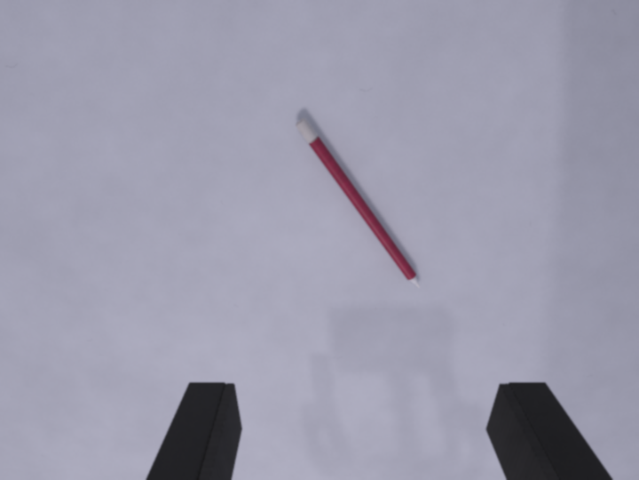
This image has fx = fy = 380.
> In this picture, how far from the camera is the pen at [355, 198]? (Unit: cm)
22 centimetres or so.
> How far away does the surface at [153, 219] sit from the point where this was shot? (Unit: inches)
The camera is 10 inches from the surface at [153, 219].
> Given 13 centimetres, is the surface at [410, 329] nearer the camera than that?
No
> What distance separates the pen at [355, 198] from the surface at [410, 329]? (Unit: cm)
Approximately 11 centimetres.
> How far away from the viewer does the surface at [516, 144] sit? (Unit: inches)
The surface at [516, 144] sits about 8 inches away.
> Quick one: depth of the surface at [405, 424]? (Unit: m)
0.32 metres from the camera.
